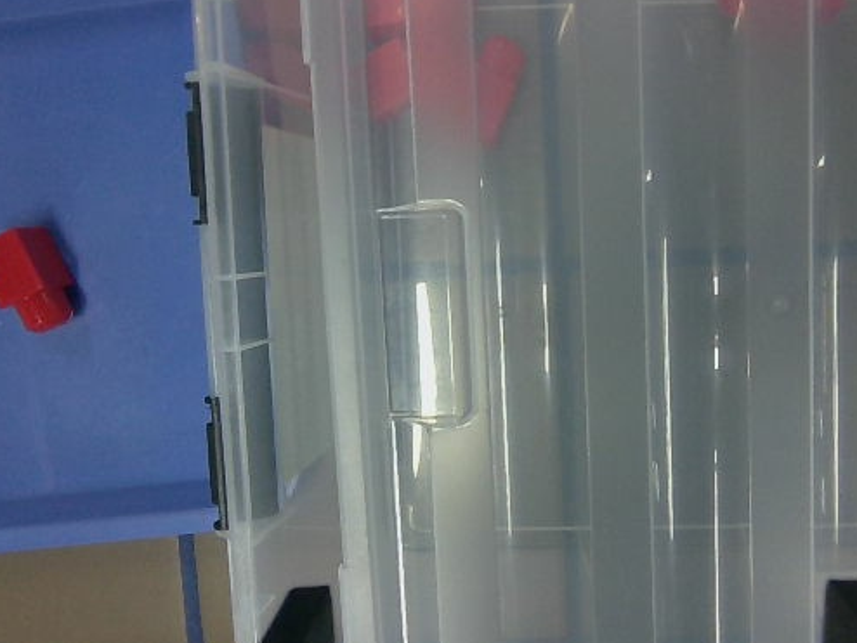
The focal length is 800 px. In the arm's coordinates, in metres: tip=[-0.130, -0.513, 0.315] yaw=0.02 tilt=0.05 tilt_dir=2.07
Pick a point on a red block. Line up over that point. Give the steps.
Red block: pixel (23, 269)
Spot straight below the gripper: (549, 372)
Offset right in the image: about -0.293 m
Offset up in the image: about 0.067 m
Image right, in the arm's axes = (cos(yaw), sin(yaw)) = (cos(0.02), sin(0.02)) = (1.000, 0.020)
Image up, in the arm's axes = (-sin(yaw), cos(yaw)) = (-0.020, 1.000)
Move = offset right * image right + offset up * image up = -0.293 * (1.000, 0.020) + 0.067 * (-0.020, 1.000) = (-0.294, 0.061) m
New position = tip + move = (-0.130, -0.513) + (-0.294, 0.061) = (-0.424, -0.452) m
Distance to move = sqrt((-0.294)^2 + 0.061^2) = 0.300 m
Lined up already (within 0.02 m)? 0.300 >= 0.02, so no
